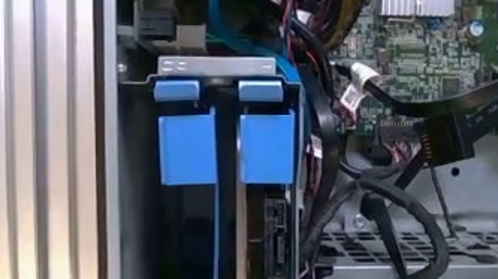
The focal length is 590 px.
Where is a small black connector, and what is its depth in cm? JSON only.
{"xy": [446, 139], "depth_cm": 16.4}
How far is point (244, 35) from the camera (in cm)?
29.1
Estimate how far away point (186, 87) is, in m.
0.214
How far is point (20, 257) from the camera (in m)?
0.377
